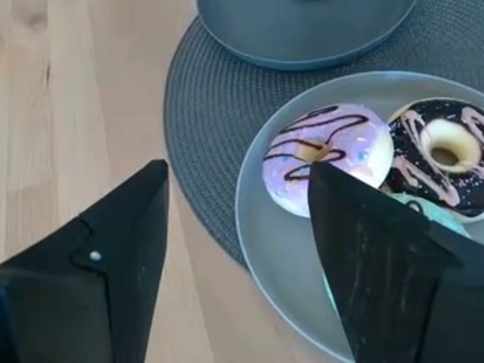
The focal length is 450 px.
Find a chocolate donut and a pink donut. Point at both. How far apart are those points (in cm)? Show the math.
Chocolate donut: at (443, 129), depth ~ 28.0 cm
Pink donut: at (340, 136), depth ~ 27.3 cm
Offset in the image plane ~ 6.8 cm
Depth offset = 28.0 - 27.3 = 0.7 cm
Distance = sqrt(offset in the image plane**2 + depth offset**2) = sqrt(6.8**2 + 0.7**2) = 6.8 cm
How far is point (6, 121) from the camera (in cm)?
43.0
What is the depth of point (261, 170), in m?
0.310
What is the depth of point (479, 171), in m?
0.256
